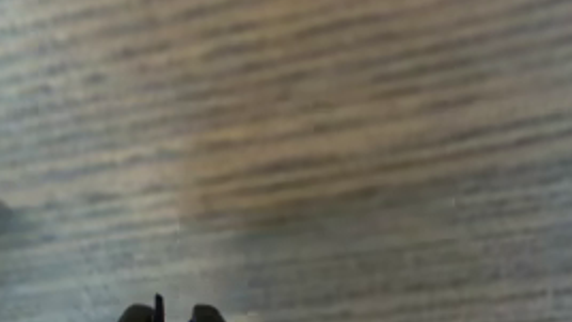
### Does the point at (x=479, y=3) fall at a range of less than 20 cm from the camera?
Yes.

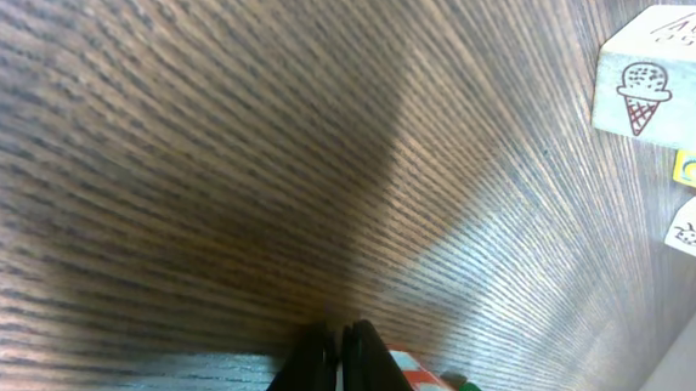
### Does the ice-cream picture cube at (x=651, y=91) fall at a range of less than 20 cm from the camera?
Yes.

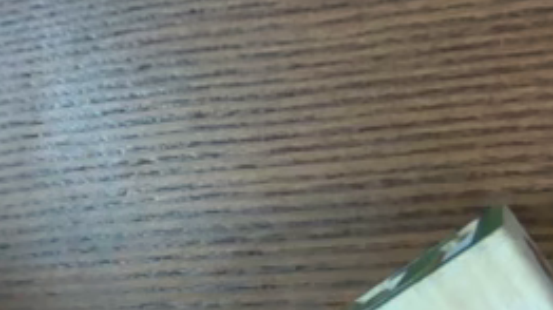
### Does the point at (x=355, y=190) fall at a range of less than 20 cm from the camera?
Yes.

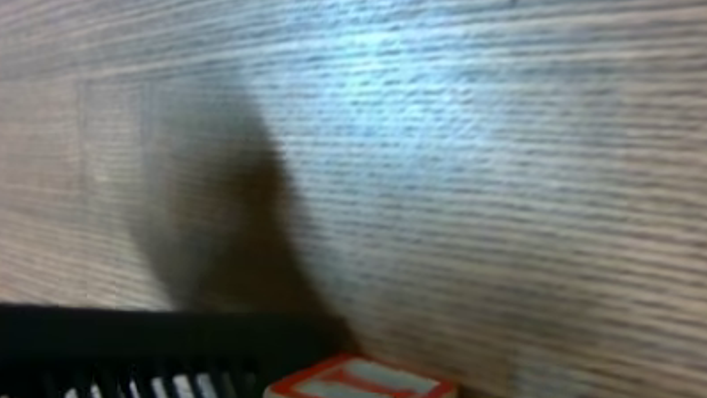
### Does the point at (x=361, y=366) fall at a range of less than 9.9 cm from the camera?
No.

